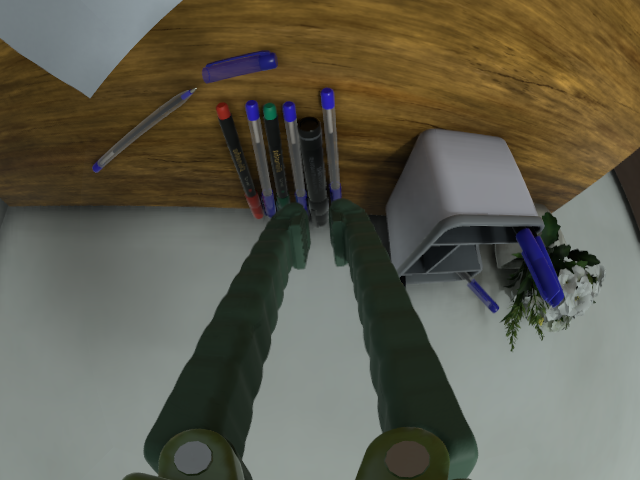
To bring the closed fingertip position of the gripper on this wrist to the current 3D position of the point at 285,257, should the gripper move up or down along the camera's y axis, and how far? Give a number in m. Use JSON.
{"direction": "down", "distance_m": 0.019}

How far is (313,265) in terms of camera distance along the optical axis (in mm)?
292

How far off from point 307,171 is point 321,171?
11 mm

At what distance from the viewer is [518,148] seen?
21.5 centimetres

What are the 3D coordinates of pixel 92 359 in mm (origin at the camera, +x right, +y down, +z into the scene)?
(-211, 111, 214)

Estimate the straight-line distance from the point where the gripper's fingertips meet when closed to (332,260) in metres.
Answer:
0.071

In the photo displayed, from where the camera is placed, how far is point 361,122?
0.643 feet

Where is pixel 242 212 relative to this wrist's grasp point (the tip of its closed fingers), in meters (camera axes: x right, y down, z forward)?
(-0.078, -0.019, 0.067)

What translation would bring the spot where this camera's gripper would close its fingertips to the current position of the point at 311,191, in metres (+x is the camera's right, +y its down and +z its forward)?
(-0.006, -0.031, 0.014)

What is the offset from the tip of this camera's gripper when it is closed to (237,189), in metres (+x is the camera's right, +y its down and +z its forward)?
(-0.074, -0.037, 0.032)

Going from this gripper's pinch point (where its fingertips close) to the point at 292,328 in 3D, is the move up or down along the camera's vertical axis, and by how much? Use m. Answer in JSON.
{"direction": "down", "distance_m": 0.088}

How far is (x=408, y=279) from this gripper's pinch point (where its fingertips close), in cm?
10.8

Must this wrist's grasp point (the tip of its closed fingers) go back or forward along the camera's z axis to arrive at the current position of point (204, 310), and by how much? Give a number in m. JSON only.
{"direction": "forward", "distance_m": 0.022}

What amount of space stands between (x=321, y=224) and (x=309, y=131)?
0.128m

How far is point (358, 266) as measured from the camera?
0.474 ft

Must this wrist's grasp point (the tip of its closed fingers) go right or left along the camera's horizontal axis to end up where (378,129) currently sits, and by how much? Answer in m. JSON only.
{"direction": "right", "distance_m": 0.041}

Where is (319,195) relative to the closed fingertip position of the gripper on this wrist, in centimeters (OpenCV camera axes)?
(0.0, -2.8, 1.8)

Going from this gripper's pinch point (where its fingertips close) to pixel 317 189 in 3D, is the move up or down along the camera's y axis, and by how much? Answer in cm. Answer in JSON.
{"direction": "up", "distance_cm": 3.2}

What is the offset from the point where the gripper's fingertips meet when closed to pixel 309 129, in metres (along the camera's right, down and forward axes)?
(-0.006, -0.061, -0.048)
